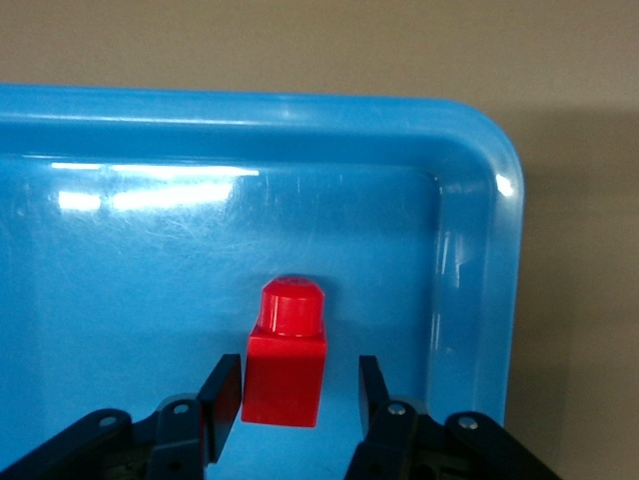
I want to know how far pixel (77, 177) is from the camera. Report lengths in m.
0.166m
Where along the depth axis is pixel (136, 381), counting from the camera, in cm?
17.9cm
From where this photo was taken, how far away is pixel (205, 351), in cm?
17.9cm
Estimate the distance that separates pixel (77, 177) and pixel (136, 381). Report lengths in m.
0.096m
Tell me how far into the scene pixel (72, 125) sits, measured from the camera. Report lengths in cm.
13.3cm
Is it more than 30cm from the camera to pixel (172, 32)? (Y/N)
N
